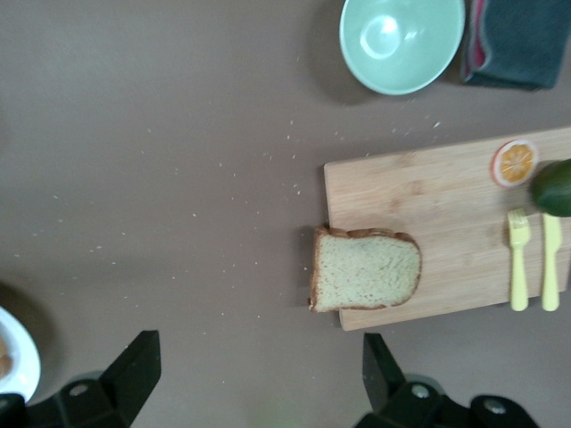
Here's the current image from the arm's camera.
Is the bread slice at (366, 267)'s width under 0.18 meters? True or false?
true
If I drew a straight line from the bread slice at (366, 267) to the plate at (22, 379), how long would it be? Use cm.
47.6 centimeters
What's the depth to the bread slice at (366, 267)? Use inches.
17.3 inches
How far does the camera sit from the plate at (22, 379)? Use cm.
45.4 centimeters
